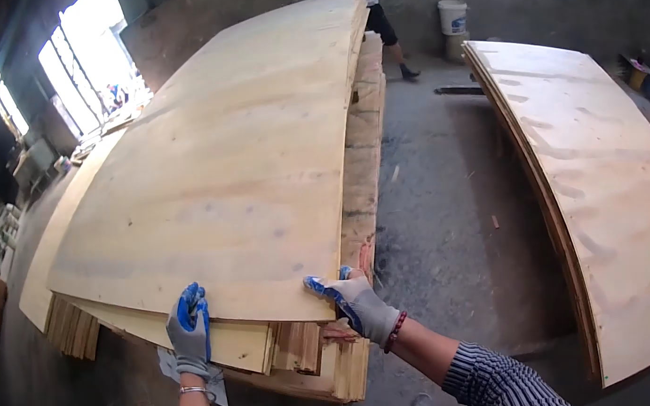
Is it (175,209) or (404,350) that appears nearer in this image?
(404,350)

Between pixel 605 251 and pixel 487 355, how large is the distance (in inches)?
39.96

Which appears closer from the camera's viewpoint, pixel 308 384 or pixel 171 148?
pixel 308 384

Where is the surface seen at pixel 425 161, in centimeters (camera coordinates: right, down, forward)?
(69.3, -29.1, 191.5)

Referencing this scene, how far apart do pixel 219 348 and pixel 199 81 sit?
1.211m

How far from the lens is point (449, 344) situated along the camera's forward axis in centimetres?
33.1

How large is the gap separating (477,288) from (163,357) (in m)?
1.410

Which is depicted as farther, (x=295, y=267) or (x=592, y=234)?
(x=592, y=234)

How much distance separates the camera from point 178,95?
120.7cm

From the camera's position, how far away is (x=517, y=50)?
5.519ft

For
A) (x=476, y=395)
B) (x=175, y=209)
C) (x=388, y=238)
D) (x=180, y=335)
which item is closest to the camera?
(x=476, y=395)

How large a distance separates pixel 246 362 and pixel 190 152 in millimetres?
637

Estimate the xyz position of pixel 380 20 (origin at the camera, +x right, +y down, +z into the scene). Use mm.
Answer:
(442, -1702, 2252)

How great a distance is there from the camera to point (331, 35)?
1.112m

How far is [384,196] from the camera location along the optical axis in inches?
70.77

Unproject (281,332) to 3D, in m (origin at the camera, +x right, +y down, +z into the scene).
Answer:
(-0.092, 0.249, 0.522)

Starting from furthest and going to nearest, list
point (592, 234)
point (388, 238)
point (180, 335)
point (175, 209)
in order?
point (388, 238) > point (592, 234) > point (175, 209) > point (180, 335)

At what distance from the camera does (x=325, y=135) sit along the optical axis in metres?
0.659

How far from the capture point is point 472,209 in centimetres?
156.4

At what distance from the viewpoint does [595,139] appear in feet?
3.334

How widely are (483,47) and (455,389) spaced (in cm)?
234.5

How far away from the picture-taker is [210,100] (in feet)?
3.322

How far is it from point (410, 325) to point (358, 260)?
48.7 centimetres
